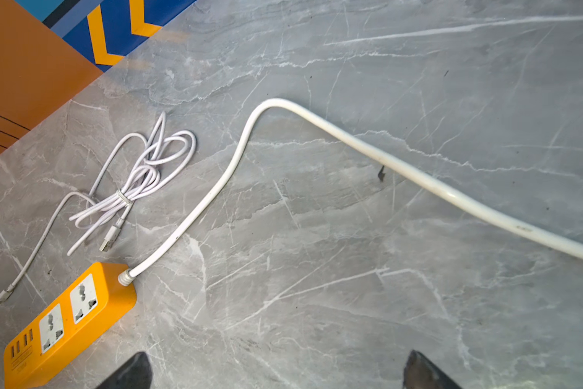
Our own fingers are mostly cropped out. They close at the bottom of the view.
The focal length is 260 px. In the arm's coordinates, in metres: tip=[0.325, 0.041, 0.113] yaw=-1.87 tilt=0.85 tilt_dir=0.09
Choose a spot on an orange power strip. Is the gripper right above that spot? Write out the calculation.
Orange power strip: pixel (95, 301)
Spot straight below the gripper: (334, 337)
Gap right in the image ≈ -0.228 m
Gap up in the image ≈ 0.022 m
Image right, in the arm's axes = (cos(yaw), sin(yaw)) = (cos(-1.87), sin(-1.87)) = (-0.295, -0.956)
Image up, in the arm's axes = (-sin(yaw), cos(yaw)) = (0.956, -0.295)
Move = gap right · image right + gap up · image up = -0.228 · (-0.295, -0.956) + 0.022 · (0.956, -0.295) = (0.088, 0.211) m
New position = tip + move = (0.325, 0.041) + (0.088, 0.211) = (0.413, 0.252) m
Distance to move = √(0.088² + 0.211²) = 0.229 m
Lined up (within 0.02 m)? 0.229 ≥ 0.02, so no
